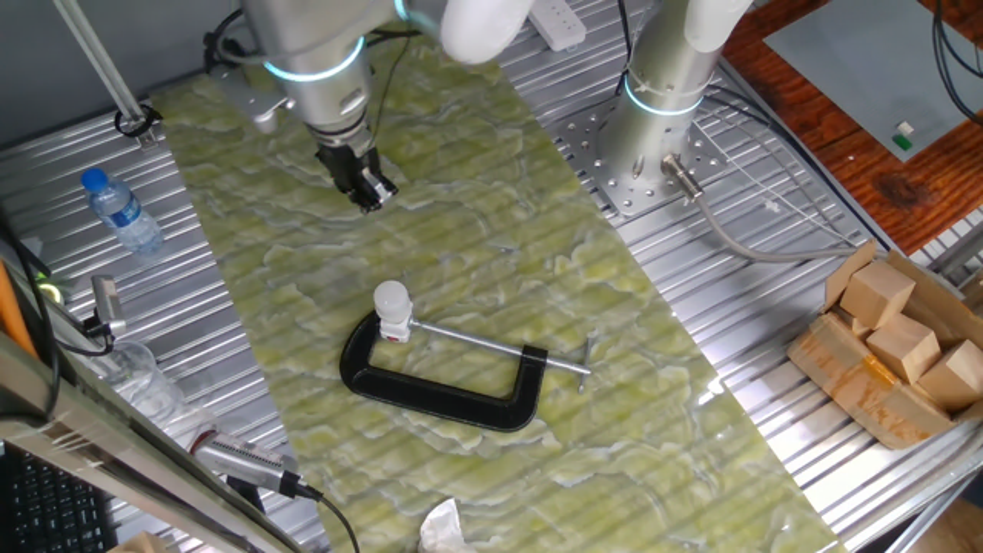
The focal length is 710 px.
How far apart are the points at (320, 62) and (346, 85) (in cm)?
4.7
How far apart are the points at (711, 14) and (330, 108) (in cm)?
50.5
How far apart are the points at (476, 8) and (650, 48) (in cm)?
48.8
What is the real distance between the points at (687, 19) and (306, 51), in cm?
51.9
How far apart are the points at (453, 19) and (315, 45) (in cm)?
13.3
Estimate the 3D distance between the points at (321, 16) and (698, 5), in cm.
50.0
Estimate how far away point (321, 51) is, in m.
0.647
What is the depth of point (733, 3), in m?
0.905
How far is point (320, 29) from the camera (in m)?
0.627
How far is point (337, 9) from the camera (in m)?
0.620
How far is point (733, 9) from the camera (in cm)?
91.7
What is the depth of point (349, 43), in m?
0.667
